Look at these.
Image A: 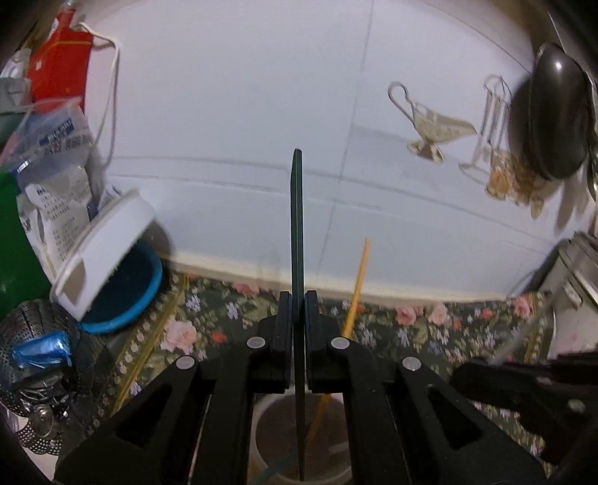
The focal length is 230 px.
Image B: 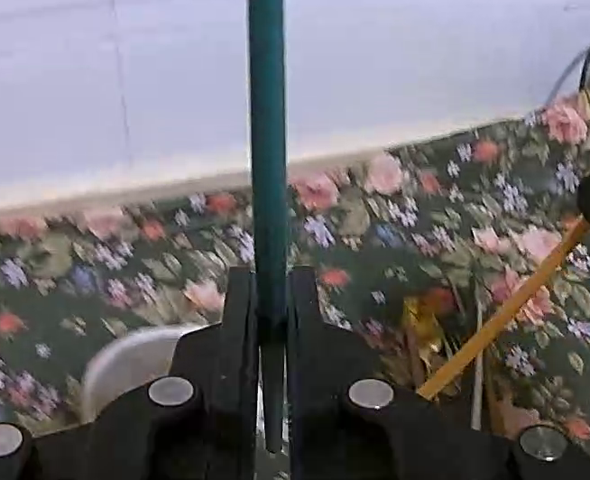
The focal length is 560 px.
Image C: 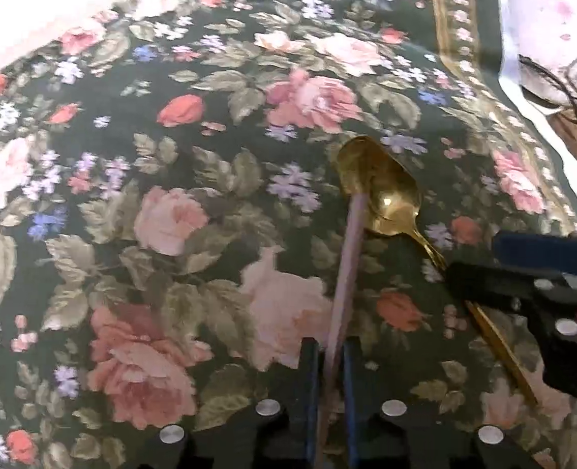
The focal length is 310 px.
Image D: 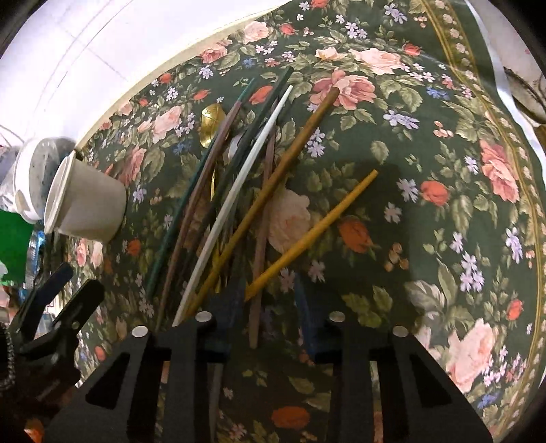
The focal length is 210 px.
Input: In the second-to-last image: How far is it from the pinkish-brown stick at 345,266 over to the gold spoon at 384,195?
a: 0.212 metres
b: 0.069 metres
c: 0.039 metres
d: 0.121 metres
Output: c
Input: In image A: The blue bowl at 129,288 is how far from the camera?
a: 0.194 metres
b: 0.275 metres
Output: b
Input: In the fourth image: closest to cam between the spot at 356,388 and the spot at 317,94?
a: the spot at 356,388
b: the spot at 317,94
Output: a
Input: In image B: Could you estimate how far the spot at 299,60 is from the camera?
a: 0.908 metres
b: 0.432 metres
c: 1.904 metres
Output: b
